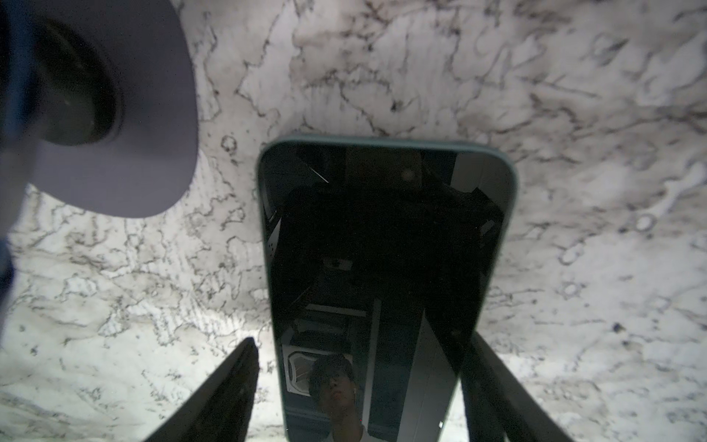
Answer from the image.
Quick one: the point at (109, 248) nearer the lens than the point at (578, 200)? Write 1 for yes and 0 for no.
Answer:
0
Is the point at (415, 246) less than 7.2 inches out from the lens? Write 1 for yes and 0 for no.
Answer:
1
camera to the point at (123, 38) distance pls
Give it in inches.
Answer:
2.8
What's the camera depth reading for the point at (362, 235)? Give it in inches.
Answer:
3.1
